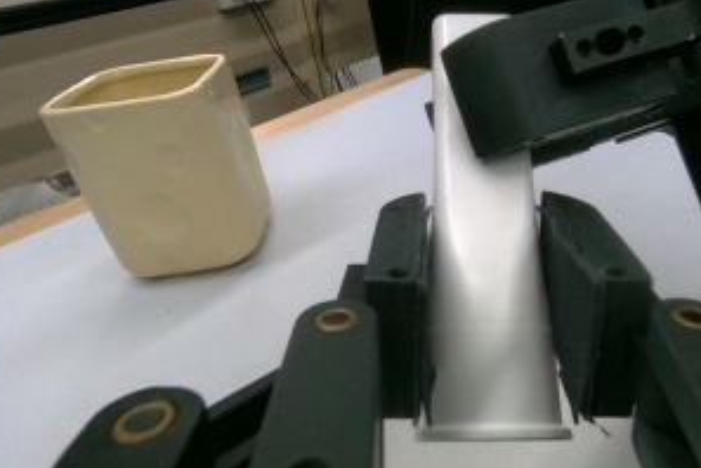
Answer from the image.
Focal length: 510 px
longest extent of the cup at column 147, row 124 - 136 mm
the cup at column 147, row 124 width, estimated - 94 mm
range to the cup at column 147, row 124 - 248 mm
